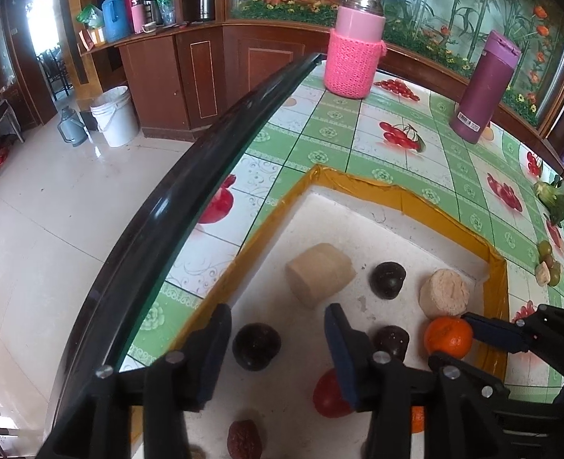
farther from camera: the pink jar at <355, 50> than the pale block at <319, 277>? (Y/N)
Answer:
Y.
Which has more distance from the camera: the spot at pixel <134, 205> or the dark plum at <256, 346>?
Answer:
The spot at pixel <134, 205>.
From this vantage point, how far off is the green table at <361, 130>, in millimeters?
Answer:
278 millimeters.
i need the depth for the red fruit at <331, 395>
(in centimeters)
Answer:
10.4 centimeters.
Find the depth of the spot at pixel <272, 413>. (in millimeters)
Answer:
115 millimeters.
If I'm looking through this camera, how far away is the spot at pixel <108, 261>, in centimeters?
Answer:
16.9 centimeters.
